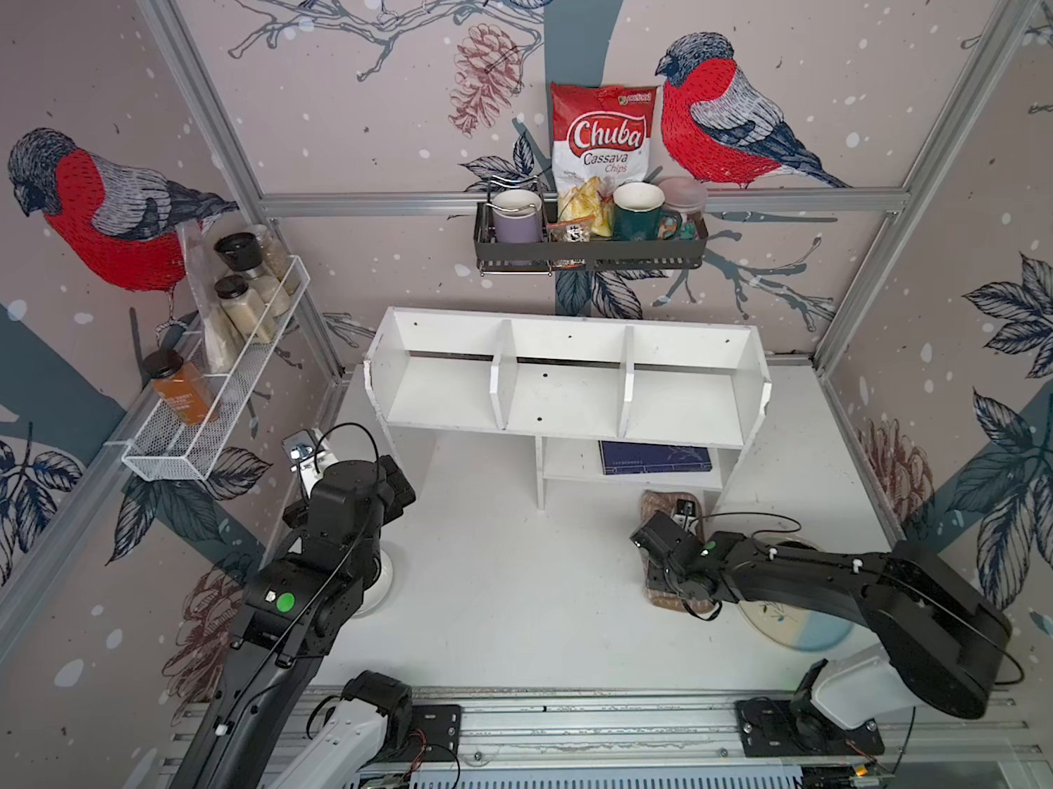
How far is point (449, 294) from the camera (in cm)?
114.0
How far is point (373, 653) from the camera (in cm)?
81.4
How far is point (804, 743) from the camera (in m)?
0.714
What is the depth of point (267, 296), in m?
0.835
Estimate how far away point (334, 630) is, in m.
0.449
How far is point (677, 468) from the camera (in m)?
0.873
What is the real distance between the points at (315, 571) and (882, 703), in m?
0.597
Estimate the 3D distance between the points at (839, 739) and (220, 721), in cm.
68.2
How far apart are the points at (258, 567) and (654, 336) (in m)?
0.837
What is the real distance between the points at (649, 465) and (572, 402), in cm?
17.6
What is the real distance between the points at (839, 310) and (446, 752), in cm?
115.2
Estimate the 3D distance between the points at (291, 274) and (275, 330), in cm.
11.4
